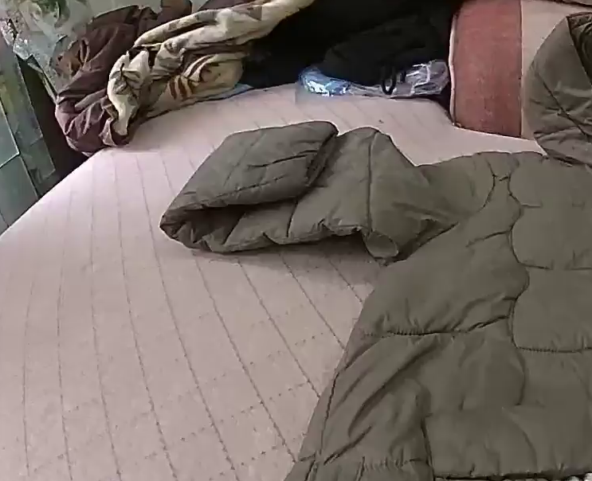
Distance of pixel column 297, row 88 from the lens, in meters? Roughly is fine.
0.79 m

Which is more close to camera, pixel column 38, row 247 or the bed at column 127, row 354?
the bed at column 127, row 354

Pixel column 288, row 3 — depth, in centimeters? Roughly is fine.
75 cm

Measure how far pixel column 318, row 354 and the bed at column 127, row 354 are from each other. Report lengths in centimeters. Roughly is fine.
14 cm

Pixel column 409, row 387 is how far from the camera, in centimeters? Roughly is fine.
24 cm

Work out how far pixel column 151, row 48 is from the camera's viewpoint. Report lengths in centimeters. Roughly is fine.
77 cm

